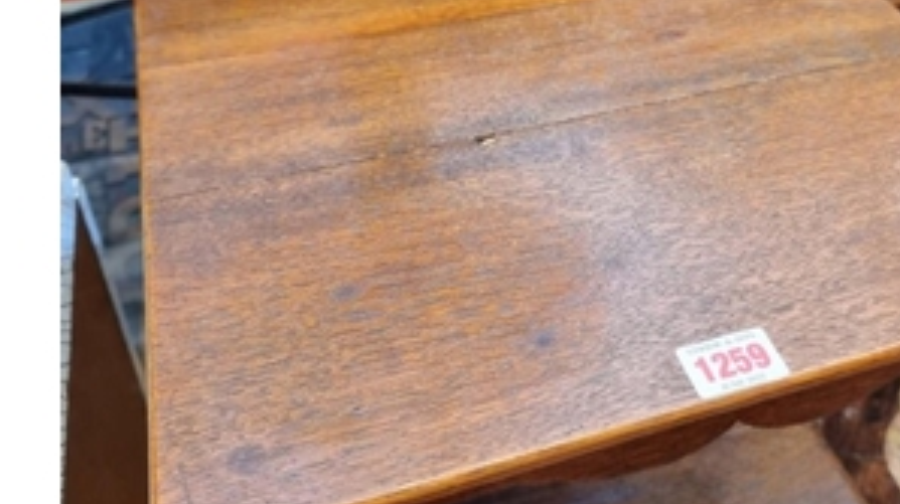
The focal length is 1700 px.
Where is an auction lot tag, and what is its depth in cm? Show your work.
Position in the image: (732, 363)
Edge pixels: (681, 366), (780, 357)
Apparent size = √((780 − 681)² + (366 − 357)²) = 99 px
True size ≈ 4.1 cm
Depth = focal length × true size / apparent size = 1700 × 4.1 / 99 = 70.4 cm
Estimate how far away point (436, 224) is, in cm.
74.5
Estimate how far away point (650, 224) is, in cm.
74.7
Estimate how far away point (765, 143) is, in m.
0.788
